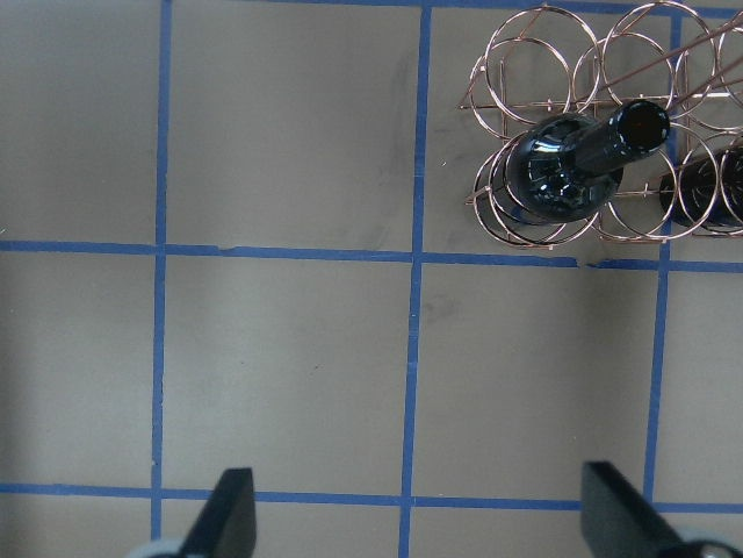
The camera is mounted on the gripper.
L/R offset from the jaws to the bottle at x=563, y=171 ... Right 0.104 m.
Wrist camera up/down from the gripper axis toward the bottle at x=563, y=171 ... Up.
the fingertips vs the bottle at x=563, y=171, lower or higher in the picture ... Lower.
